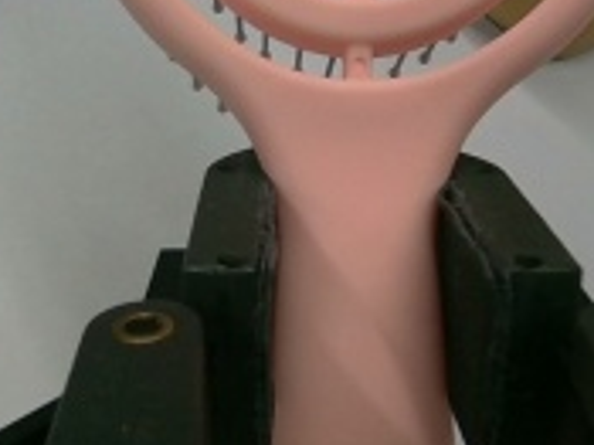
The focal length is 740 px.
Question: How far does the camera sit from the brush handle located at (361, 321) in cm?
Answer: 7.6 cm

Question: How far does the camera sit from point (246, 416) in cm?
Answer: 6.8 cm

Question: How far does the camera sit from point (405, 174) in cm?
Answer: 7.7 cm

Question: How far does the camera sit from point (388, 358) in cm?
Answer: 7.6 cm

